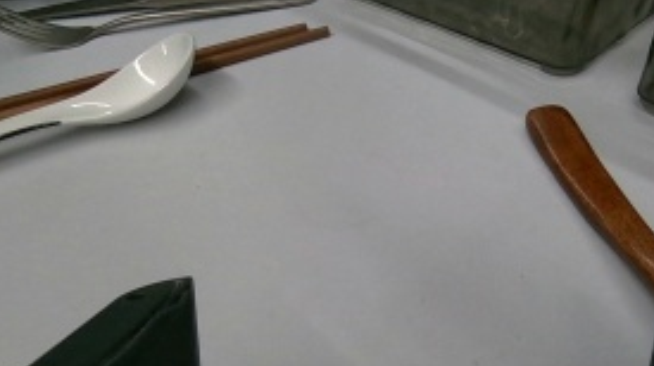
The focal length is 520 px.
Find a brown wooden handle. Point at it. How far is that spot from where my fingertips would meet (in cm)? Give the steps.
Where the fingertips would meet: at (411, 291), depth ≈ 11.2 cm
Brown wooden handle: at (586, 181), depth ≈ 16.7 cm
Ahead = object depth − fingertip depth = 16.7 − 11.2 = 5.5 cm
Right of the fingertips ≈ 6.1 cm
Down from the fingertips ≈ -3.2 cm
Total distance = √(ahead² + right² + down²) = √(5.5² + 6.1² + (-3.2)²) = 8.8 cm
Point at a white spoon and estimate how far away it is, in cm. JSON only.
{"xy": [146, 84], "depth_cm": 22.8}
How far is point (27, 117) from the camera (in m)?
0.226
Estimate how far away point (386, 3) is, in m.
0.262
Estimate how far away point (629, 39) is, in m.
0.220
